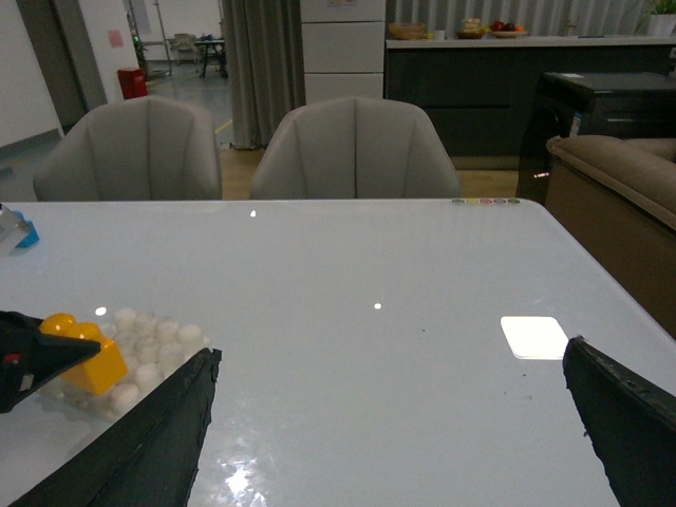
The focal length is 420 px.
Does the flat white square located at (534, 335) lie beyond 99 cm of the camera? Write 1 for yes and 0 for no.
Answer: 0
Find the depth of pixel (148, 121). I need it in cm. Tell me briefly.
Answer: Estimated at 101.4 cm.
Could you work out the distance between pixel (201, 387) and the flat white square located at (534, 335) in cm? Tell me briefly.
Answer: Estimated: 49.6 cm.
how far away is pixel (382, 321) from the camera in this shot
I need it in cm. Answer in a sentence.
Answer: It's 53.3 cm away.
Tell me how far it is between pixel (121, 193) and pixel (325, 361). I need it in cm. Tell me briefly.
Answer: Looks like 81.4 cm.
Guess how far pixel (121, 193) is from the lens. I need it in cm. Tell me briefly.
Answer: 103.2 cm from the camera.
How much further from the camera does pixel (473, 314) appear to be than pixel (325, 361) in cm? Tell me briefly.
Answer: Roughly 7.3 cm.
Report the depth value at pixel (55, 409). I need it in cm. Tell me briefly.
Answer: Around 40.7 cm.
